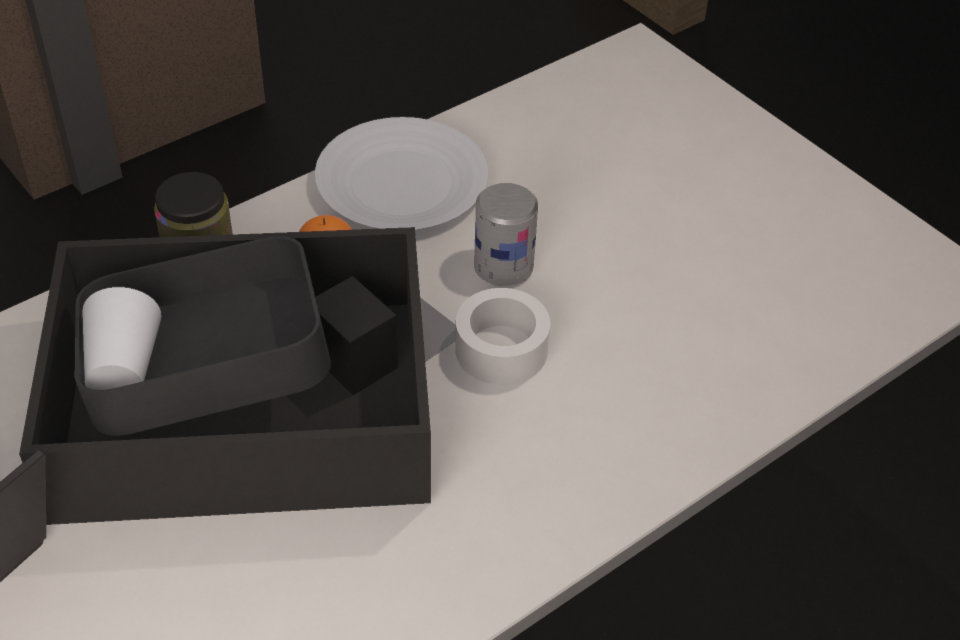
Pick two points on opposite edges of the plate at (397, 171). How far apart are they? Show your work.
Real span ≈ 22.4 cm
Edge pixels: (315, 170), (487, 174)
Apparent span = √((487 - 315)² + (174 - 170)²) = 172 px
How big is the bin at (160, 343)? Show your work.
Real span ≈ 26.4 cm
Edge pixels: (75, 364), (317, 307)
Apparent span = √((317 - 75)² + (364 - 307)²) = 249 px
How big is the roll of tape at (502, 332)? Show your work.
Real span ≈ 11.7 cm
Edge pixels: (502, 288), (502, 384)
Apparent span = 384 - 288 = 96 px
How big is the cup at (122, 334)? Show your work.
Real span ≈ 10.6 cm
Edge pixels: (122, 287), (122, 385)
Apparent span = 385 - 287 = 98 px
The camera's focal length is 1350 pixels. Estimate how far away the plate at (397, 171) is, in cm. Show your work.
Distance from the camera = focal length × real span / apparent span = 1350 × 22.4 / 172 = 175.8 cm
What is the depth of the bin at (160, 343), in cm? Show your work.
Distance from the camera = focal length × real span / apparent span = 1350 × 26.4 / 249 = 143.1 cm
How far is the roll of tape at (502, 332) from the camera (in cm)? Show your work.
Distance from the camera = focal length × real span / apparent span = 1350 × 11.7 / 96 = 164.5 cm
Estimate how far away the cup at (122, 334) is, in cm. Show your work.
Distance from the camera = focal length × real span / apparent span = 1350 × 10.6 / 98 = 146.0 cm
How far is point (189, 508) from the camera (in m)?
1.398
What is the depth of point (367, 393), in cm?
152.6
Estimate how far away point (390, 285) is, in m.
1.596
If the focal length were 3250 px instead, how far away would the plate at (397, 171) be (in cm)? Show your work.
Distance from the camera = focal length × real span / apparent span = 3250 × 22.4 / 172 = 423.3 cm
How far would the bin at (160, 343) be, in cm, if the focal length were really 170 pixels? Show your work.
Distance from the camera = focal length × real span / apparent span = 170 × 26.4 / 249 = 18.0 cm
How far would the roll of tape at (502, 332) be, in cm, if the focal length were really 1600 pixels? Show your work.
Distance from the camera = focal length × real span / apparent span = 1600 × 11.7 / 96 = 195.0 cm
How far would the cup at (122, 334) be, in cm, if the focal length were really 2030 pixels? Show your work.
Distance from the camera = focal length × real span / apparent span = 2030 × 10.6 / 98 = 219.6 cm
